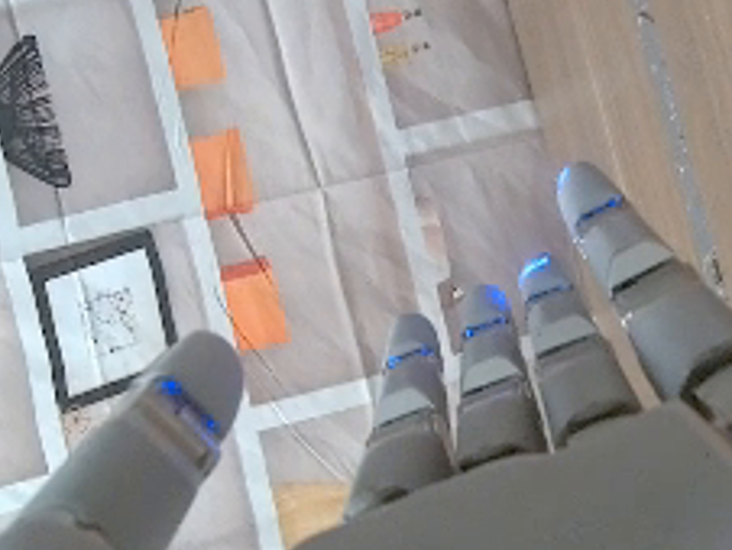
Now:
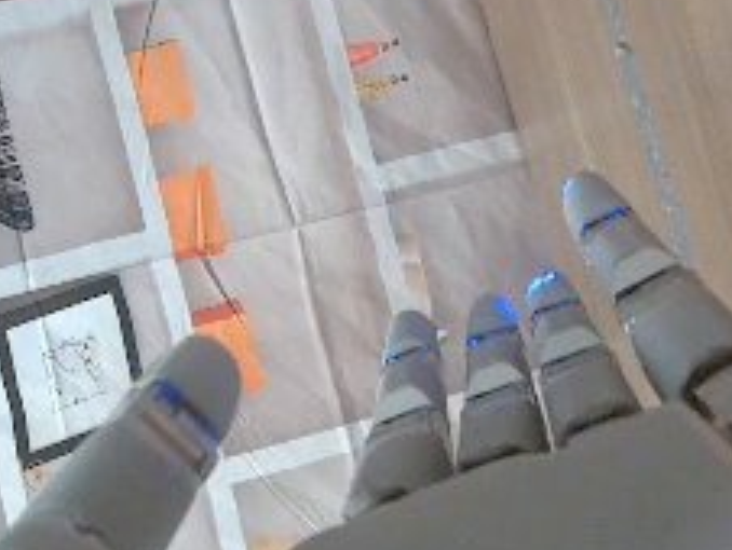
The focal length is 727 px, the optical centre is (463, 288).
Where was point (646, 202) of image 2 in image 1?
[660, 164]
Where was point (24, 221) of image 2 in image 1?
[61, 178]
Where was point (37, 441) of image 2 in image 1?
[75, 387]
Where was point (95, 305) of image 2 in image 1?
[129, 259]
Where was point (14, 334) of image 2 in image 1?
[53, 286]
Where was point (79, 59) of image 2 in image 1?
[114, 23]
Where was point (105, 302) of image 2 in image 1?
[138, 256]
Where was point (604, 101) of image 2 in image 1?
[623, 68]
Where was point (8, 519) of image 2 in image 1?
[47, 459]
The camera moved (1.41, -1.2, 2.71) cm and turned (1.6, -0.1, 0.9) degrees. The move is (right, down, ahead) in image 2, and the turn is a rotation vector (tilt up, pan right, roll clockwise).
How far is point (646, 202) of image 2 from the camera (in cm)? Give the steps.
Match in image 1: (660, 164)
Lens distortion: small, but non-square pixels can throw off triangulation
Estimated depth ≈ 32.8 cm
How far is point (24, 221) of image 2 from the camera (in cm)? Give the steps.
Match in image 1: (61, 178)
Lens distortion: small, but non-square pixels can throw off triangulation
Estimated depth ≈ 52.5 cm
